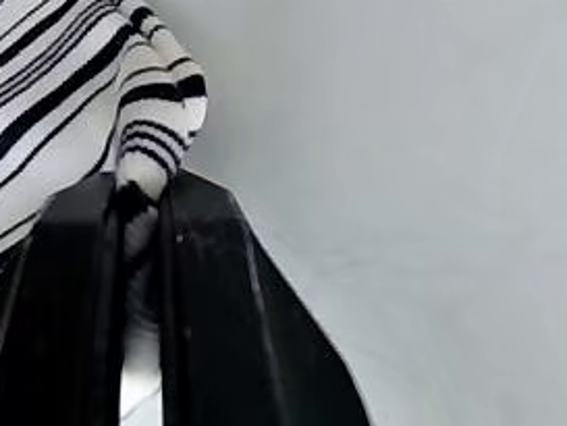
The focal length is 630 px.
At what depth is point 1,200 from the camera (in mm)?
128

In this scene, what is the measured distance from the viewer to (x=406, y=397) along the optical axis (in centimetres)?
9.1

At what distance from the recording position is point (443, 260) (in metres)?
0.090

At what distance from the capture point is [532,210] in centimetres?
8.6

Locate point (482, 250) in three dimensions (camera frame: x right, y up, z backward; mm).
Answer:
(25, -5, -88)

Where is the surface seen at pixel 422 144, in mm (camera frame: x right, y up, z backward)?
(19, 10, -93)

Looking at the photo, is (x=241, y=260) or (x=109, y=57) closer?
(x=241, y=260)

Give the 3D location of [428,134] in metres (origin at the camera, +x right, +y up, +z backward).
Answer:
(0.020, 0.011, -0.093)

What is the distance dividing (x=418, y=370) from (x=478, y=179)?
2.7 centimetres

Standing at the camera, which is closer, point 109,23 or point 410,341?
point 410,341

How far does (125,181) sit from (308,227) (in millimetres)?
29

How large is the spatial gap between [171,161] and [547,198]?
0.172 feet

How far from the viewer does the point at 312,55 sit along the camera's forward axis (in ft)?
0.333

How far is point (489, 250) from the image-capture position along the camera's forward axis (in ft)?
0.289

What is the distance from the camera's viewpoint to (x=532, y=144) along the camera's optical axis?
87 millimetres

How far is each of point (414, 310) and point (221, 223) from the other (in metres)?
0.030

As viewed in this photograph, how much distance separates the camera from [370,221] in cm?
9.6

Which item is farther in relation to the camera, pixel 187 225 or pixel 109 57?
pixel 109 57

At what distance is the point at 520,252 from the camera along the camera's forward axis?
8.6 cm
